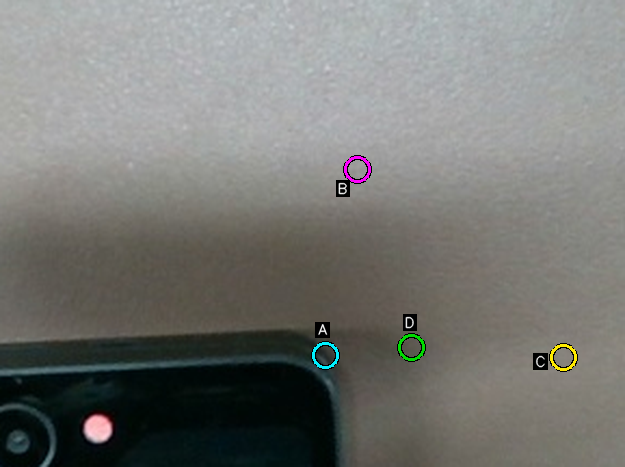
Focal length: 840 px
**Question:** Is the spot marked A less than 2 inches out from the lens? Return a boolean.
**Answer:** False

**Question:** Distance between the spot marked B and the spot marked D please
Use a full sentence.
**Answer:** Measured point to point, the spot marked B and the spot marked D are 1.2 inches apart.

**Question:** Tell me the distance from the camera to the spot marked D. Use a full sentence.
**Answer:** The spot marked D lies at roughly 5.3 inches from the camera.

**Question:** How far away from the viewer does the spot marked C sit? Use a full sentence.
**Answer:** In camera coordinates, the spot marked C has a depth of 5.4 inches.

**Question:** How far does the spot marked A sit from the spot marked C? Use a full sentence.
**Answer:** Measured in 3D, the distance from the spot marked C to the spot marked A is 1.5 inches.

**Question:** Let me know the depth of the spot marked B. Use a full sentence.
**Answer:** The range from the camera to the spot marked B is 5.2 inches.

